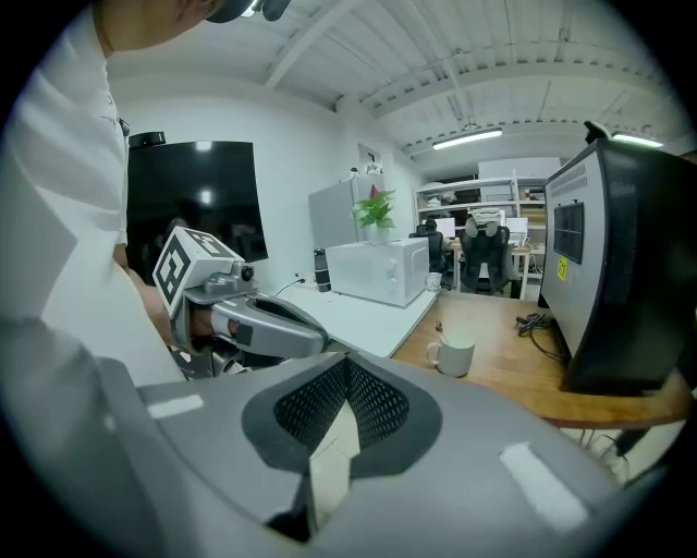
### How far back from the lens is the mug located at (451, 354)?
Roughly 12 inches.

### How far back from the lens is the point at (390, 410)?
Roughly 3 inches.

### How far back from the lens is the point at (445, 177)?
Roughly 135 inches.

